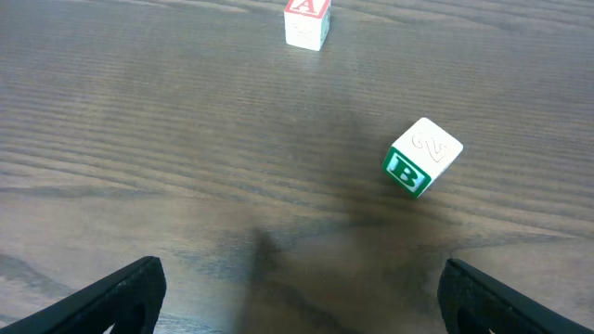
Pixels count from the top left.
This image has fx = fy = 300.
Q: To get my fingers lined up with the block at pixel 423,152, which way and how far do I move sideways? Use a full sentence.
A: Measured sideways from the fingers, the position of the block at pixel 423,152 is 7.2 centimetres to the right.
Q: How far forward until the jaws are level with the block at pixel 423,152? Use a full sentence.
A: The along-axis distance from the fingertips to the block at pixel 423,152 works out to 8.7 centimetres.
